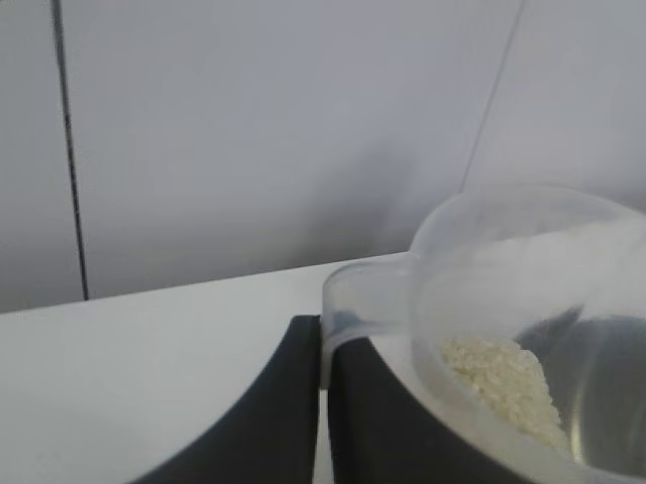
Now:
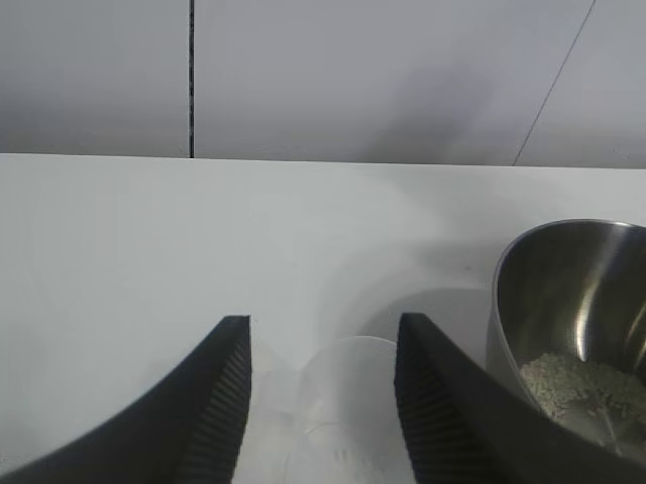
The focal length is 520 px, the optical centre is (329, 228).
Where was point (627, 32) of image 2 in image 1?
[531, 104]
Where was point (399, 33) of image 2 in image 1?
[311, 128]
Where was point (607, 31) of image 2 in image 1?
[513, 105]
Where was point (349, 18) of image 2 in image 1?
[256, 118]
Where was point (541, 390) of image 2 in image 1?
out of view
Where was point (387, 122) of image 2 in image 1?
[311, 219]
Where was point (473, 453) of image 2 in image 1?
on the gripper
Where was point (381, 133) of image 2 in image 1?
[306, 232]
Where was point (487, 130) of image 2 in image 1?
[414, 213]
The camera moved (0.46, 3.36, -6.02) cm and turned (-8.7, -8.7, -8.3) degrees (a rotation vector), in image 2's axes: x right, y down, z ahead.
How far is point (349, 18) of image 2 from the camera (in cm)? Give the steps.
Same point in image 1: (256, 118)
Lens distortion: small
With the camera's turn undone = (256, 118) rotated by (8.7, 8.7, 8.3) degrees = (357, 29)
Shift in y = 29 - 18 = 11 px
Pixels from centre = 29 - 228 = -199 px
Depth = (focal length * move down - pixels from centre * move ahead) / shift = (520 * 3.36 - (-199) * (-6.02)) / 11 = (1747.2 - 1197.98) / 11 = 549.22 / 11 = 49.9 cm
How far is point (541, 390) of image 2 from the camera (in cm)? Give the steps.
Same point in image 1: out of view, so can't triangulate
Depth ≈ 34.5 cm
